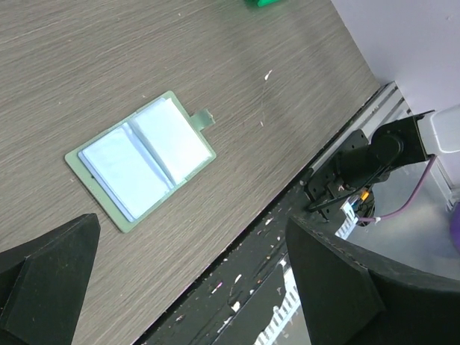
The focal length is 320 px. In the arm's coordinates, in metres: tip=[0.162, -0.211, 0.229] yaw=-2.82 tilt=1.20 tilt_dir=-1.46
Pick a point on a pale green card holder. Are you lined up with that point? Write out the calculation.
Pale green card holder: pixel (200, 119)
Where the gripper would land if lowered straight down: (93, 248)
Error right in the picture ≈ 0.120 m
Error up in the picture ≈ 0.166 m
Picture right, in the arm's axes = (cos(yaw), sin(yaw)) = (cos(-2.82), sin(-2.82)) = (-0.949, -0.316)
Picture up, in the arm's axes = (-sin(yaw), cos(yaw)) = (0.316, -0.949)
Move = error right · picture right + error up · picture up = 0.120 · (-0.949, -0.316) + 0.166 · (0.316, -0.949) = (-0.061, -0.195) m
Goal = tip + move = (0.162, -0.211) + (-0.061, -0.195) = (0.101, -0.406) m
Length of the move = √((-0.061)² + (-0.195)²) = 0.204 m
Lined up (within 0.02 m)? 0.204 ≥ 0.02, so no
